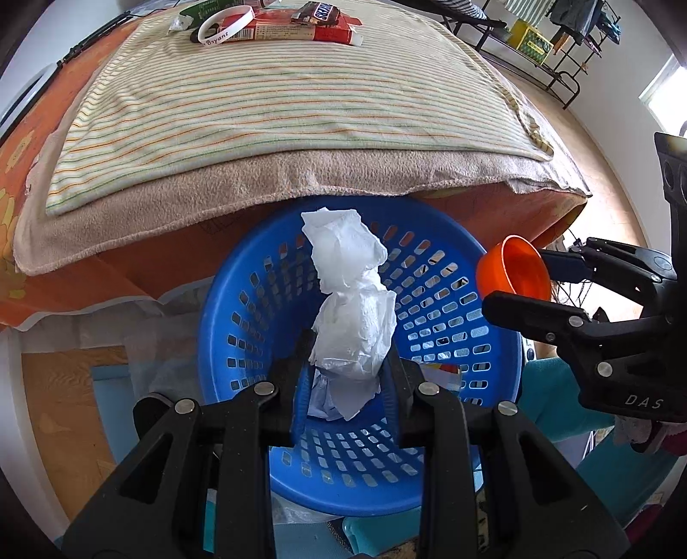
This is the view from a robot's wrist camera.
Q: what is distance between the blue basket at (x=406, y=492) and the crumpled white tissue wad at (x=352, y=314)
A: About 16.1 cm
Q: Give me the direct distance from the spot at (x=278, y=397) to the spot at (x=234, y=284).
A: About 11.9 cm
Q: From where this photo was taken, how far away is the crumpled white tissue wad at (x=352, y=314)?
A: About 9.6 cm
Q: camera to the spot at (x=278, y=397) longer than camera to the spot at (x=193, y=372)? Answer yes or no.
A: No
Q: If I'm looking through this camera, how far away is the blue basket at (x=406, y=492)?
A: About 14.2 cm
